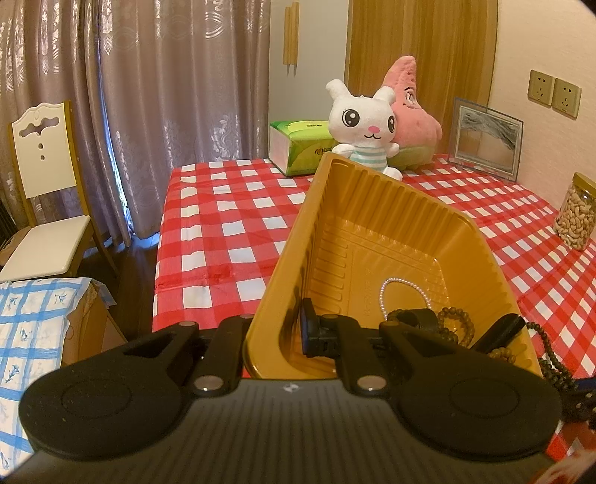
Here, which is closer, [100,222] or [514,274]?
[514,274]

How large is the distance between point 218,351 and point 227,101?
1.364 m

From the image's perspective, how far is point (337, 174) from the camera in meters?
0.302

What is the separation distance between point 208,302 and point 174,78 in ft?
4.103

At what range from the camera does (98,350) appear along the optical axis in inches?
23.56

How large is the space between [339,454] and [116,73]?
1.473 m

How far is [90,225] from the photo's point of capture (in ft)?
3.232

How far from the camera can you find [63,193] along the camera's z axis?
1.128m

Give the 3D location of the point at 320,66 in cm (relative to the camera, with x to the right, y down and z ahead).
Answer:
(7.4, -43.7, 61.9)

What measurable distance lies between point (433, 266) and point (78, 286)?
81.7cm

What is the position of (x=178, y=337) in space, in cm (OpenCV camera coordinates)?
(-3.3, 3.0, 7.3)

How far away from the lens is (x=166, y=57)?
996 mm

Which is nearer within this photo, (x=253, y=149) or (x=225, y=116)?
(x=225, y=116)

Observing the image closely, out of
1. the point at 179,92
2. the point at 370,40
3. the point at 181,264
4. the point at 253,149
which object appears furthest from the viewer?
the point at 253,149

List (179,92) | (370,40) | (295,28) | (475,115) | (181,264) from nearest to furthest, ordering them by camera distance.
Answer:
(181,264) < (370,40) < (475,115) < (295,28) < (179,92)

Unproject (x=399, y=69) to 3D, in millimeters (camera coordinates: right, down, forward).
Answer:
(225, -346, 469)

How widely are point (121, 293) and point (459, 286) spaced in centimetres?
139.2

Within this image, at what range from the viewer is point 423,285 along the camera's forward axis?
271mm

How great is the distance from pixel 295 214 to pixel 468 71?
0.665 m

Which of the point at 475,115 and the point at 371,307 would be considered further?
the point at 475,115

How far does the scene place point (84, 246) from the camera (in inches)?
35.58

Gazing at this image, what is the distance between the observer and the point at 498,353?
147 millimetres

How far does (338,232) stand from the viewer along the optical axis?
0.991 ft
